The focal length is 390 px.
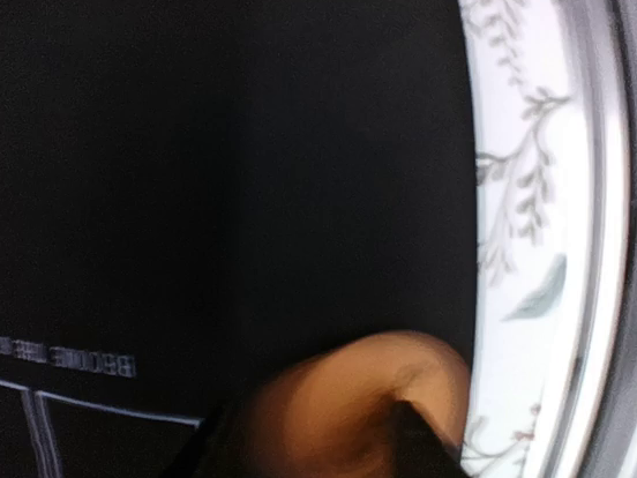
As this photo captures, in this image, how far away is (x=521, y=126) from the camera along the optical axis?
0.333 feet

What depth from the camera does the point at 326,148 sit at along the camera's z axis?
3.98 inches

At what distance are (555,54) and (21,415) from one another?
0.23 metres

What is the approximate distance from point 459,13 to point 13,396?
0.21m

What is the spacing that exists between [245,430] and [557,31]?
154 millimetres

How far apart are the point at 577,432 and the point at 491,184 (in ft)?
0.31

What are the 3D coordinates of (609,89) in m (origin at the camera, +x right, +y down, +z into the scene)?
(0.096, -0.048, 0.098)

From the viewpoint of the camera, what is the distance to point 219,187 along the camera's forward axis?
105 mm

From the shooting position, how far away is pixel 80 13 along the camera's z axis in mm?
104

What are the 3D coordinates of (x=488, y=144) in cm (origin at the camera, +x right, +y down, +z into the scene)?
(4.9, -2.6, 10.3)

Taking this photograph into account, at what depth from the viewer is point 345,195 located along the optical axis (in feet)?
0.33

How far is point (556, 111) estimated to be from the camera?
0.10 m

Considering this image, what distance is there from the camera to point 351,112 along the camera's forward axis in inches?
3.93

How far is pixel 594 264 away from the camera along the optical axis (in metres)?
0.10

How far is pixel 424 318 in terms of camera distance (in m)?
0.10

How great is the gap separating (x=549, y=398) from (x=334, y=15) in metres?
0.14

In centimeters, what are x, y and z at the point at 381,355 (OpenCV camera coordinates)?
(1.5, 2.8, 9.1)

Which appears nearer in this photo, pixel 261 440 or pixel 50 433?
pixel 261 440

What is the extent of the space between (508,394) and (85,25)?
18.4 cm

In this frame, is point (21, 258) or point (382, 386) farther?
point (21, 258)
